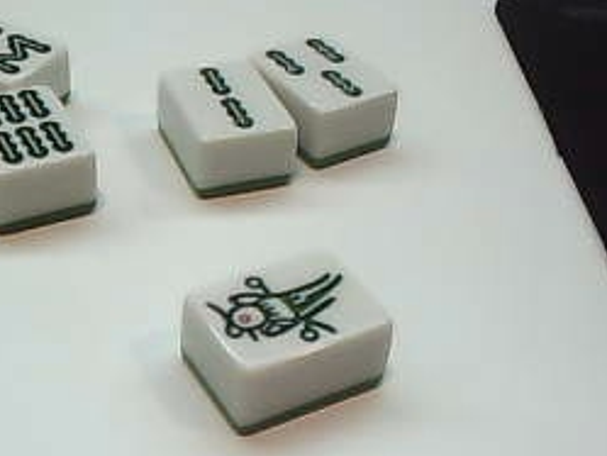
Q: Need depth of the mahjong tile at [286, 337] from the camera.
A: 26.3 centimeters
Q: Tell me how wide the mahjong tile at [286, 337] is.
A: 4.7 centimeters
